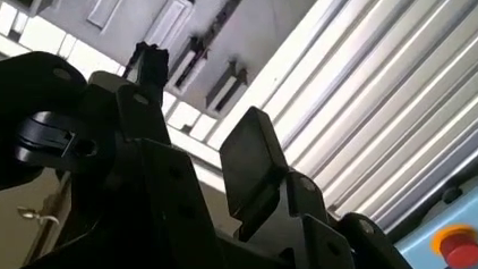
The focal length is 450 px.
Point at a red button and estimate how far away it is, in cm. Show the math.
Location: (462, 253)
Endpoints: (453, 234), (469, 266)
Apparent size = √((469 - 453)² + (266 - 234)²) = 36 px
Real size ≈ 2.8 cm
Distance from the camera = focal length · real size / apparent size = 450 · 2.8 / 36 = 35.0 cm
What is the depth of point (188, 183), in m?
0.087
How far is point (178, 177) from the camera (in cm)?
8.7
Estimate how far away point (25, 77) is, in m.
0.097
